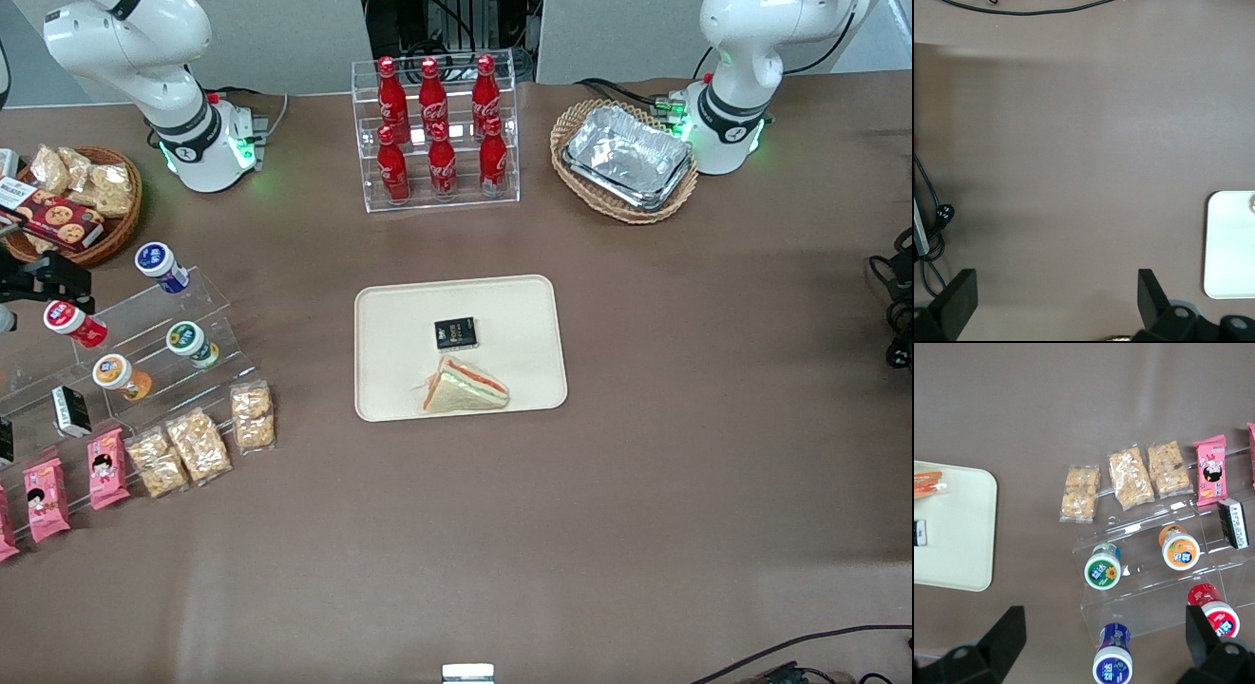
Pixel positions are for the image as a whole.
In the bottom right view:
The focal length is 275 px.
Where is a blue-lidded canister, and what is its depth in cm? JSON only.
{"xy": [1113, 659], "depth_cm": 37.2}
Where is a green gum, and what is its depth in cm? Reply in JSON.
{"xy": [1102, 569], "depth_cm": 41.6}
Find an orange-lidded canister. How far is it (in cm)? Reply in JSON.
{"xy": [1180, 547], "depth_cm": 41.3}
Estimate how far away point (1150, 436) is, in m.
0.548
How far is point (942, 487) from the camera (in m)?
0.572
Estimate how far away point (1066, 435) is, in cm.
55.2
